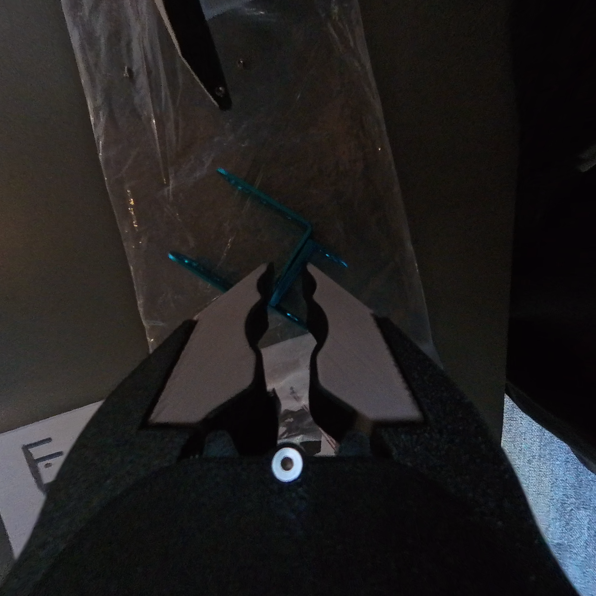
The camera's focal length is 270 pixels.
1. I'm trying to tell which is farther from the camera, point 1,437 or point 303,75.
point 1,437
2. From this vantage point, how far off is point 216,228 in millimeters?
166
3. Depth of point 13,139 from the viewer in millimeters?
167
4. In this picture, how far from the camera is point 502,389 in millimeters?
167
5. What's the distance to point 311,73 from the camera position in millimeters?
156
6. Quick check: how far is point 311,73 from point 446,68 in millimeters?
78
